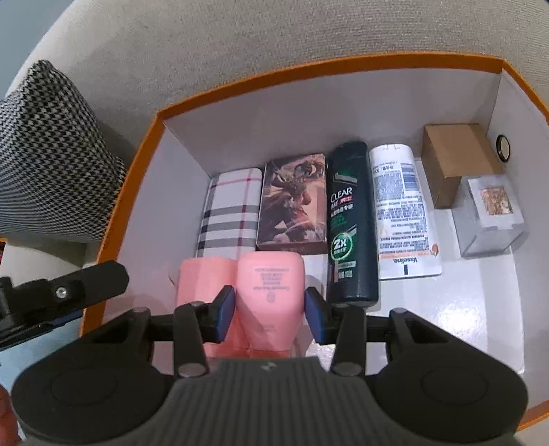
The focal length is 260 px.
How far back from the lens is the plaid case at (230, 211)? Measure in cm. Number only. 22.8
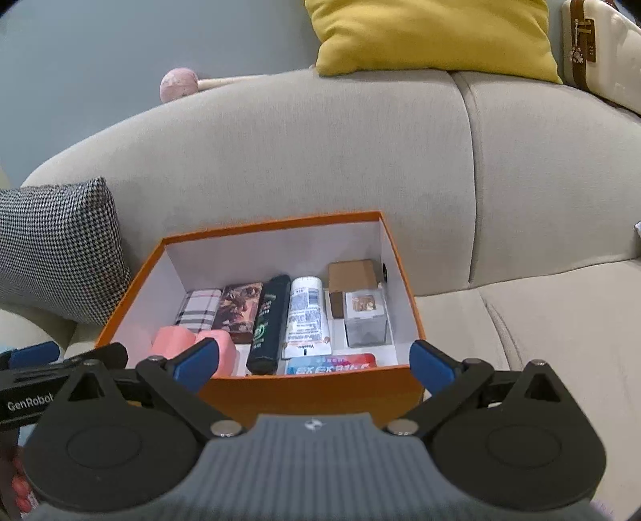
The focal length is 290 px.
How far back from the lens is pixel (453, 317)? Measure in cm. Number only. 34.4
